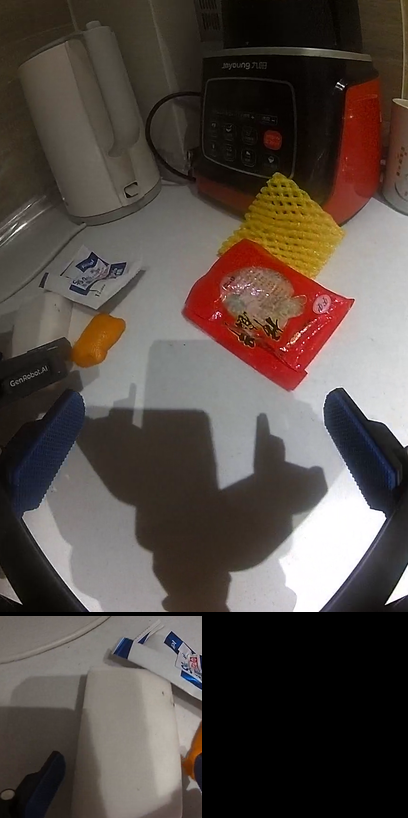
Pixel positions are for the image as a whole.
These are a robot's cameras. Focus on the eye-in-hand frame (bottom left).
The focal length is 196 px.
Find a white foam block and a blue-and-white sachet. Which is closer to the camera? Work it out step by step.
White foam block: at (126, 729), depth: about 11.4 cm
Blue-and-white sachet: at (195, 669), depth: about 15.0 cm
Comparison: 11.4 < 15.0
Closer: white foam block
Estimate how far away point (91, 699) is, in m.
0.12
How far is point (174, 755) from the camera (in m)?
0.11
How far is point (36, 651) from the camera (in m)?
0.16
